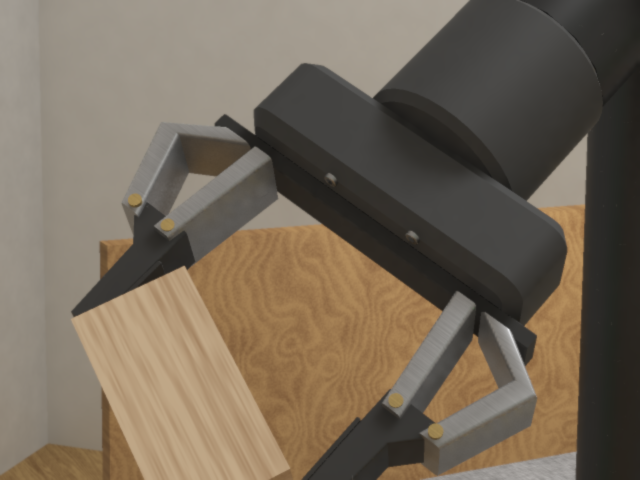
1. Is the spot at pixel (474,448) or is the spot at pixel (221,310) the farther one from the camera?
the spot at pixel (221,310)
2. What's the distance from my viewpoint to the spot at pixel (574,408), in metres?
1.236 m
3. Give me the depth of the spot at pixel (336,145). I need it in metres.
0.423 m
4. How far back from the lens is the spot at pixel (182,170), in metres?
0.451 m
